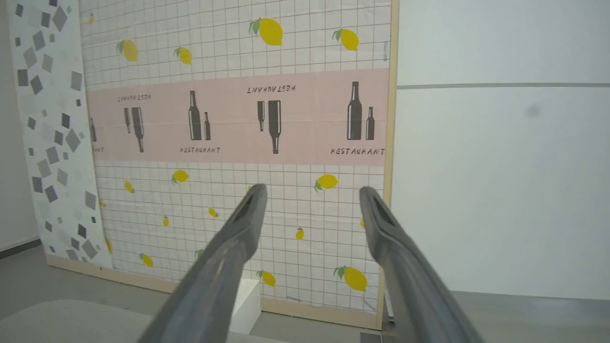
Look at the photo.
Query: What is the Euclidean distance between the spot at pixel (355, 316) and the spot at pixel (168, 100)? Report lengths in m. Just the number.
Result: 1.097
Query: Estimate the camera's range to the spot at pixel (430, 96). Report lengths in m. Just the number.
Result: 0.857
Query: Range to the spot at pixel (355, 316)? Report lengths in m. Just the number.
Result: 0.862
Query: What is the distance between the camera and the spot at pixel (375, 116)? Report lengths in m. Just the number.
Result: 0.755
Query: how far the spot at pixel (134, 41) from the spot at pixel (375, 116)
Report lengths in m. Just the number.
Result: 0.984
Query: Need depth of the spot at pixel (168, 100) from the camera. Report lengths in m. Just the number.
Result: 0.918
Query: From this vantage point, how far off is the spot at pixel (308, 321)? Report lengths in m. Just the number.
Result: 0.911
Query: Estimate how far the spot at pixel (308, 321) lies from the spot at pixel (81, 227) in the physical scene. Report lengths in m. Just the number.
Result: 1.213
